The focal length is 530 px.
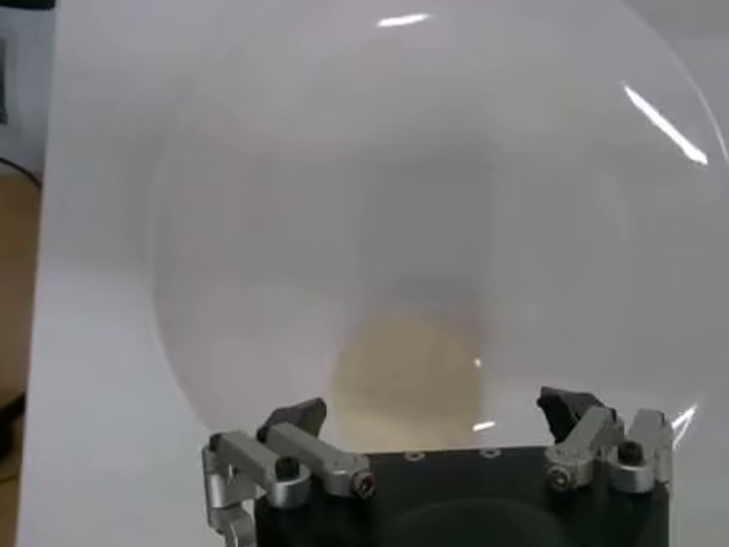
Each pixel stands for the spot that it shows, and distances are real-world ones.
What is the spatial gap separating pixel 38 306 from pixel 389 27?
238 mm

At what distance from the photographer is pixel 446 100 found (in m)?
0.288

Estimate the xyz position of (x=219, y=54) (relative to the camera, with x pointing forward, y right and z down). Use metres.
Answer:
(0.295, -0.079, -0.119)

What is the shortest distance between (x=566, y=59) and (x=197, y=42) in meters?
0.203

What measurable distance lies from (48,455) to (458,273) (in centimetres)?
24.0

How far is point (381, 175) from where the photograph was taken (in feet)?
0.949

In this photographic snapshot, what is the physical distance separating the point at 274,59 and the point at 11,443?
103.4cm

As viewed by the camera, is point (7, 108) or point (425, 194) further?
point (7, 108)

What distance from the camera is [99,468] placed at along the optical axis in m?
0.290

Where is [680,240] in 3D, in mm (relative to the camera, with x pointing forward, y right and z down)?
(284, 180, -19)

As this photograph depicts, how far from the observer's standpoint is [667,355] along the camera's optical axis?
280 mm

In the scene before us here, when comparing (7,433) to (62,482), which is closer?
(62,482)

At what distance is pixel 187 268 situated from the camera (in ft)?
0.931

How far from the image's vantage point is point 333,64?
0.931 feet

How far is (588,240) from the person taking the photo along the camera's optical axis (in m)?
0.288

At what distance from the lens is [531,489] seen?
0.142 m

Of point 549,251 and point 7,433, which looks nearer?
point 549,251
